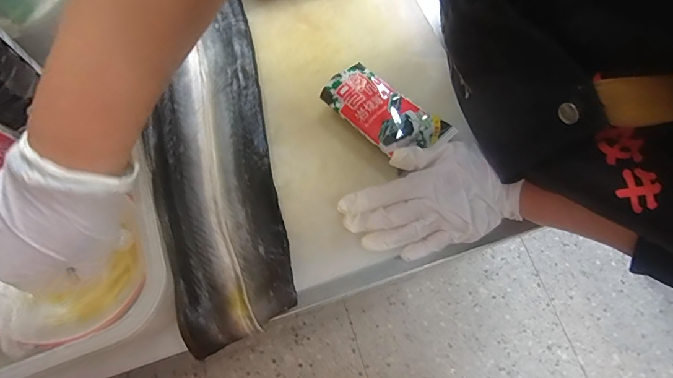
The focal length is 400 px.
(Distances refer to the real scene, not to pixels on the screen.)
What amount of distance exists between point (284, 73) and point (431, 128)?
7.06 inches

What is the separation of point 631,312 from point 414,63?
1.201 m

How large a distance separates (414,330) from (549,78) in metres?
1.035

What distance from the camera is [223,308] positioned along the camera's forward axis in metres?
0.347

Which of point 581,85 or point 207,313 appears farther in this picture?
point 207,313

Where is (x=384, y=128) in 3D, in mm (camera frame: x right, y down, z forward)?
(50, -62, 404)

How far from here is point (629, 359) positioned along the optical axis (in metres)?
1.145

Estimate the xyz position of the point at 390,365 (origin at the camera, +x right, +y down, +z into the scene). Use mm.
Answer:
(153, 494, 1103)

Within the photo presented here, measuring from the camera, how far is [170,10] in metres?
0.233

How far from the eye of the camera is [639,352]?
1.152 meters

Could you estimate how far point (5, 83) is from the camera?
359 millimetres

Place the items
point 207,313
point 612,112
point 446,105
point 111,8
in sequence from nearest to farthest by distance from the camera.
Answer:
point 612,112 → point 111,8 → point 207,313 → point 446,105

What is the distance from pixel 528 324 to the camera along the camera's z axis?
45.60 inches

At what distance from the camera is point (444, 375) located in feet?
3.603

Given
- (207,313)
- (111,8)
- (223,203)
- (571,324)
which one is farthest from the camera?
(571,324)

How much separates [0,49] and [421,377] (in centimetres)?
111.4

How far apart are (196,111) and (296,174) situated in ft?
0.411

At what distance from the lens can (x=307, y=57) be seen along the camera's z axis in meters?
0.466

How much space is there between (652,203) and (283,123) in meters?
0.332

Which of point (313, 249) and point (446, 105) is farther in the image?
point (446, 105)

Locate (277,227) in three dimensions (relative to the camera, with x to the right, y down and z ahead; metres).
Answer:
(-0.057, 0.037, 0.384)

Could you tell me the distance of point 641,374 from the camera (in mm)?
1132
